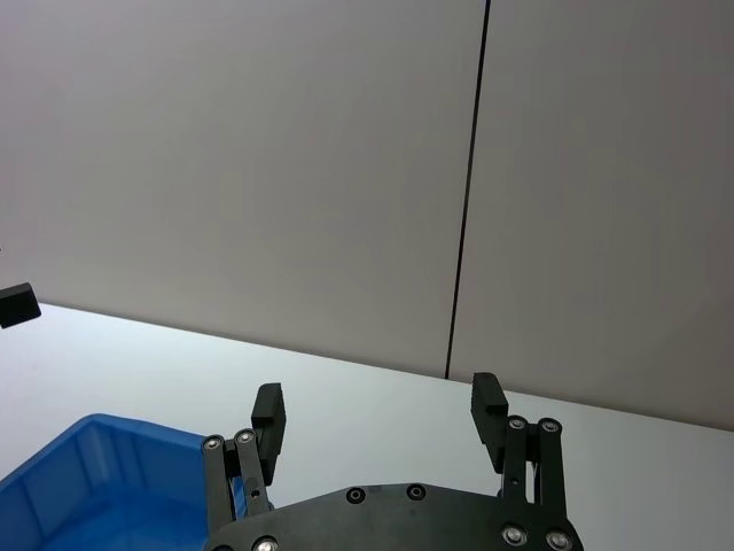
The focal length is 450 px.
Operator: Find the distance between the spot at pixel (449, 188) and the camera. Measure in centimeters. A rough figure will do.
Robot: That's 49 centimeters.
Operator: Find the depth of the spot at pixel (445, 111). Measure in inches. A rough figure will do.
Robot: It's 18 inches away.
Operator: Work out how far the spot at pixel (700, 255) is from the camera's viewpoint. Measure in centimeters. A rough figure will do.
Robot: Maybe 43 centimeters.
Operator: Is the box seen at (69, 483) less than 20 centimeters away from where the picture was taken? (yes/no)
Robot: No.
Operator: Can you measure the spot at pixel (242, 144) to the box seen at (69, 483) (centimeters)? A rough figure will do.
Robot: They're about 39 centimeters apart.
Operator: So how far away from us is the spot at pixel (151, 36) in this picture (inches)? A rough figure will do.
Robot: That's 21 inches.
